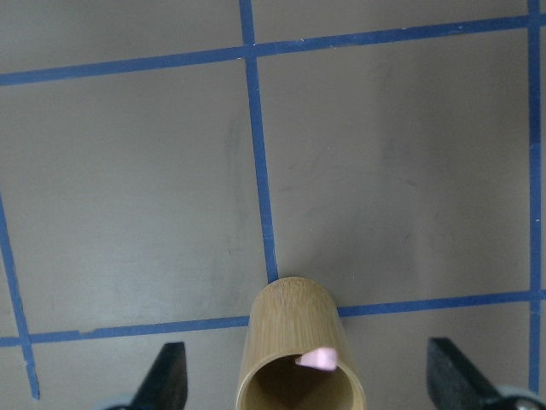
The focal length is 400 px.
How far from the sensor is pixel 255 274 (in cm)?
36.3

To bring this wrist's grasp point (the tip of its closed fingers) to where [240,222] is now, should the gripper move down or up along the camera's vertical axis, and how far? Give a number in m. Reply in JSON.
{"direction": "up", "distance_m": 0.043}

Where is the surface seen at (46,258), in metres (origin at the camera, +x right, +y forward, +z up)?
(-0.210, 0.365, -0.048)

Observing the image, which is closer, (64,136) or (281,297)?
(281,297)

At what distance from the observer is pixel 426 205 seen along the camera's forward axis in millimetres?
348

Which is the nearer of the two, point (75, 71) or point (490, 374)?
point (75, 71)

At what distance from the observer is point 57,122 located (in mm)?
343

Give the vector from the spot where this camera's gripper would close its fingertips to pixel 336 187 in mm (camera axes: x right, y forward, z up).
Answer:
(43, 187, 74)

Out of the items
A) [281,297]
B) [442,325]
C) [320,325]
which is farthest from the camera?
[442,325]

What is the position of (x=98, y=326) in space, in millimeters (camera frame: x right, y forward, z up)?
(-167, 376, -114)

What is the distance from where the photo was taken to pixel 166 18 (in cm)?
32.6

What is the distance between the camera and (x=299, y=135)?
34.0 cm

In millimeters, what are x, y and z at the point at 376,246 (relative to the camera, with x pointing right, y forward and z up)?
(92, 356, -36)

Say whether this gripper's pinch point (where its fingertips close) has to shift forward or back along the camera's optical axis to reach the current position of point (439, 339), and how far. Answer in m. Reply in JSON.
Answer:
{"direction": "back", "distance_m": 0.020}

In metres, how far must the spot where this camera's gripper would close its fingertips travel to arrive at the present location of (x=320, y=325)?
0.12

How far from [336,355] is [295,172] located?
0.16 m

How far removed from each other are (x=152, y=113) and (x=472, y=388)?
308 millimetres

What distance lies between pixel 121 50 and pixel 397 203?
269 mm

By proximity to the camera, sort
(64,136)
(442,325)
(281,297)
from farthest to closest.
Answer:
(442,325) > (64,136) > (281,297)

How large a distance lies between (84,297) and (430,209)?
327 mm

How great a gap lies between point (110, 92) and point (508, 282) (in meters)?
0.39

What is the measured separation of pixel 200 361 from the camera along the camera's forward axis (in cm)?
38.0

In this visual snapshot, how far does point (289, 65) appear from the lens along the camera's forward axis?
330mm

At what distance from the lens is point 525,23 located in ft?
1.05

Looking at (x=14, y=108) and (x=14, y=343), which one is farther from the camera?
(x=14, y=343)

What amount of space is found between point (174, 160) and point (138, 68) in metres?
0.08

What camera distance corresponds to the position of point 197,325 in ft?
1.22
